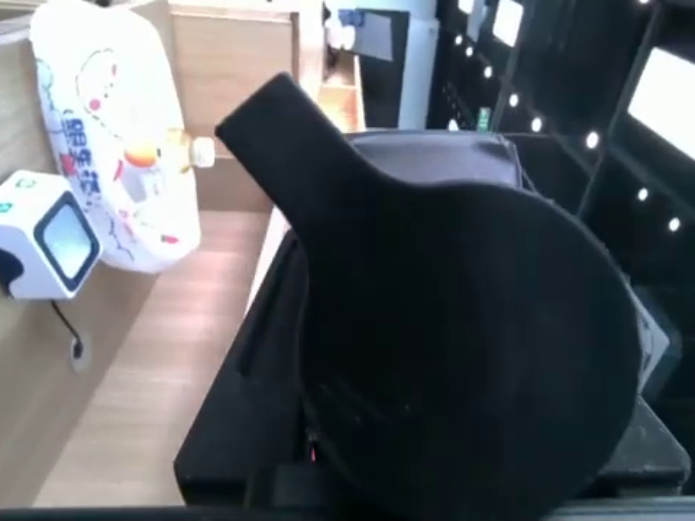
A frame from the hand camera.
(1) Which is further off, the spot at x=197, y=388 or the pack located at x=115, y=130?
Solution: spot at x=197, y=388
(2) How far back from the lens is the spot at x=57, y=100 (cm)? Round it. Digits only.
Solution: 53
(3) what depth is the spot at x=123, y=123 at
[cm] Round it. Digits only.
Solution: 57
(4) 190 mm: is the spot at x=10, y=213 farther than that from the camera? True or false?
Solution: true
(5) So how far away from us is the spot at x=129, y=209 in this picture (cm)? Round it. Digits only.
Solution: 62
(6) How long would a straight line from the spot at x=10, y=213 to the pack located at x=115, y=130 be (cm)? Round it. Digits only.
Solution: 17
